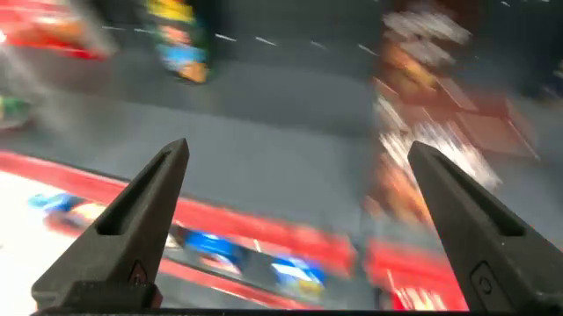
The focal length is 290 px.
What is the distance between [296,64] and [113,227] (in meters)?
0.470

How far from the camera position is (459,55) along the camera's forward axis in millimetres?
414

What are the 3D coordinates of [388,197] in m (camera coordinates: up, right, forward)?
(-0.046, 0.121, 0.324)

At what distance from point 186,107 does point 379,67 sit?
30.3cm

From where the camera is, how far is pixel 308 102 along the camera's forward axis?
0.451 meters

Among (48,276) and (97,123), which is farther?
(97,123)

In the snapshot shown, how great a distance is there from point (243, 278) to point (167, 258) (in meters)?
0.197

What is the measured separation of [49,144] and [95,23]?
10.61 inches

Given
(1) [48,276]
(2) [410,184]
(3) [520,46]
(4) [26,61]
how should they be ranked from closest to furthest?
1. (1) [48,276]
2. (2) [410,184]
3. (3) [520,46]
4. (4) [26,61]

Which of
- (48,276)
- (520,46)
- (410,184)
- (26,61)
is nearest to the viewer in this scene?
(48,276)

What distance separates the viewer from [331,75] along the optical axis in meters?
0.488

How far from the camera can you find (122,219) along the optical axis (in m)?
0.084

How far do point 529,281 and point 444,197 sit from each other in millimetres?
36

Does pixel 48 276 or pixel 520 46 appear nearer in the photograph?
pixel 48 276

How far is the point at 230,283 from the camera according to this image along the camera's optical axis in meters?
0.657

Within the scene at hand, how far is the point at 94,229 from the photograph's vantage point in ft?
0.248

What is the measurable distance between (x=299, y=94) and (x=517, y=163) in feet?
1.001

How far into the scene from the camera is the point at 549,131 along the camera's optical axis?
389 mm

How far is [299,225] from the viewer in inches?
13.28

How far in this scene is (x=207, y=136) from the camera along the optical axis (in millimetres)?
418

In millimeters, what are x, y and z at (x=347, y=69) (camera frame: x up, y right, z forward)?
(149, 114, 492)

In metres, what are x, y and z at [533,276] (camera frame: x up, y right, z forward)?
(-0.027, 0.058, 0.065)

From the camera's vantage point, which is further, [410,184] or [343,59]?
[343,59]
